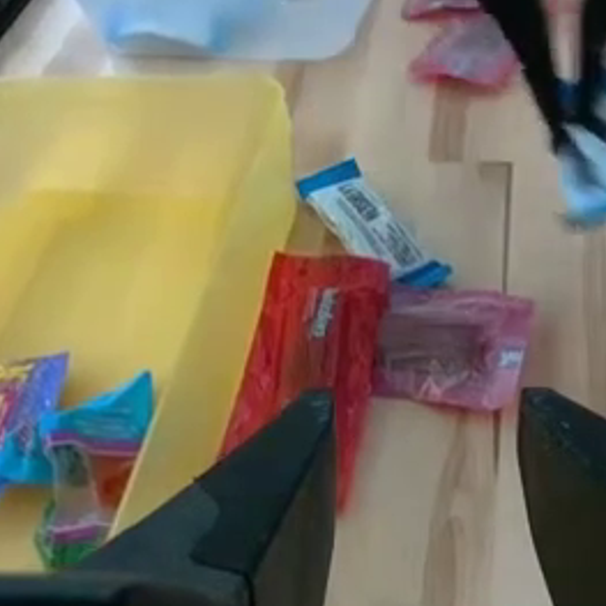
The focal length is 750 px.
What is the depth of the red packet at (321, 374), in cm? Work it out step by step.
Physical size ≈ 5.3 cm
Opposite edges: (248, 357), (372, 387)
Size in pixels = √((372 − 248)² + (387 − 357)²) = 128 px
Distance from the camera = focal length × physical size ÷ size in pixels = 750 × 5.3 ÷ 128 = 31.1 cm
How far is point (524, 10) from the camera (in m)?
0.248
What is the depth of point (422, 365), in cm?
29.7
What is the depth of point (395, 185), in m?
0.373
